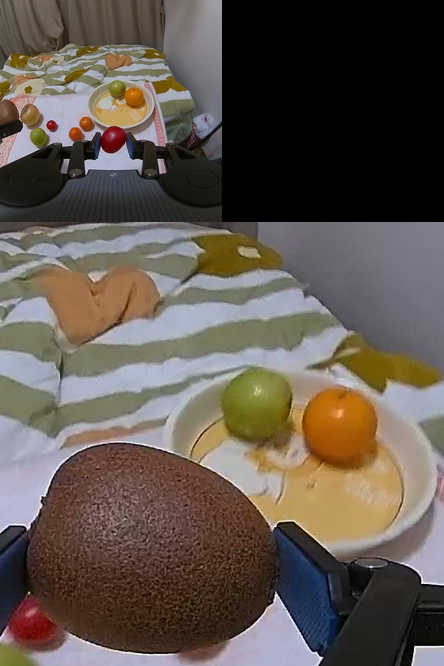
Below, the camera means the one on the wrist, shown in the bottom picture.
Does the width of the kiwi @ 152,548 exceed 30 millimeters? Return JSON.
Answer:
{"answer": true}
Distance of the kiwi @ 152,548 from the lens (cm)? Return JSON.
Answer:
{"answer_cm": 12.9}
